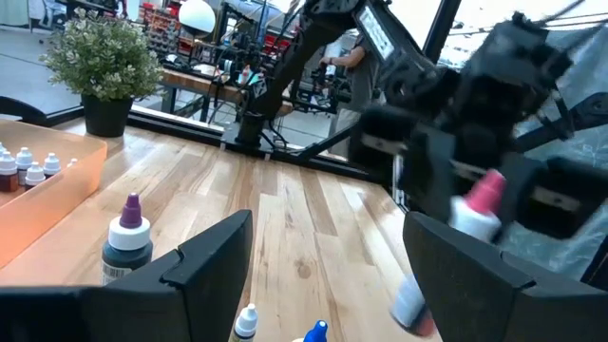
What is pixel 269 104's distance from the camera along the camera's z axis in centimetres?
69.0

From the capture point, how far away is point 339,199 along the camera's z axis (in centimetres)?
63.7

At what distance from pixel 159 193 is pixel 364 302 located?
33.4cm

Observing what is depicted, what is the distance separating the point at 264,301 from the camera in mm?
322

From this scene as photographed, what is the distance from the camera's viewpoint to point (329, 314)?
32.8cm

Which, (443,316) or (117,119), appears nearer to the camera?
(443,316)

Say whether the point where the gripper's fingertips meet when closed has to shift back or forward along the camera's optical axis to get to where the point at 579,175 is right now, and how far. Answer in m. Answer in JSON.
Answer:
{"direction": "forward", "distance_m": 0.109}

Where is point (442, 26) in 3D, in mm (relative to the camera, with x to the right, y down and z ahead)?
(301, -329, 677)

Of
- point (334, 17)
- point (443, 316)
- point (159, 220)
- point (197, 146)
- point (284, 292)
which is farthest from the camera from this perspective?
point (197, 146)

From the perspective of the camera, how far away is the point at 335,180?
0.74 meters

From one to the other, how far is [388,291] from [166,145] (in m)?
0.52

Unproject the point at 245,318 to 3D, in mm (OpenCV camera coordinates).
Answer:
(-50, 119, 251)

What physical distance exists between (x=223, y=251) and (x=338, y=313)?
295 mm

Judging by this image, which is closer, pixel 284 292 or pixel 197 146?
pixel 284 292

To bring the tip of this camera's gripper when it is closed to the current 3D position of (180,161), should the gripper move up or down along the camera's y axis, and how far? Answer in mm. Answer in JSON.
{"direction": "up", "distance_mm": 44}

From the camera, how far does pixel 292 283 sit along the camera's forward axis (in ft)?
1.18

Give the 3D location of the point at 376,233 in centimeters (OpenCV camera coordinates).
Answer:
(12.4, 10.4, 54.3)

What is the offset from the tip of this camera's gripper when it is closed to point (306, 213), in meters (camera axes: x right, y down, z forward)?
(-0.011, 0.050, 0.431)

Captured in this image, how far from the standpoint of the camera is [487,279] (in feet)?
0.21

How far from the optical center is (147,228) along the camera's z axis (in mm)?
238

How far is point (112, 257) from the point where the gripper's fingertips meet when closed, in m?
0.19

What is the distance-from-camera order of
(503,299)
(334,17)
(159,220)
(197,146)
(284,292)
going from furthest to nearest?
(197,146) > (334,17) > (159,220) > (284,292) > (503,299)

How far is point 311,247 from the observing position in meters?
0.45

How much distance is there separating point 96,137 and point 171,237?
1.158 ft

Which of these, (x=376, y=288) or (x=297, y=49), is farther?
(x=297, y=49)

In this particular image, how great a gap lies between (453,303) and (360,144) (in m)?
0.20

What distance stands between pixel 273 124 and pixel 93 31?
38.4 centimetres
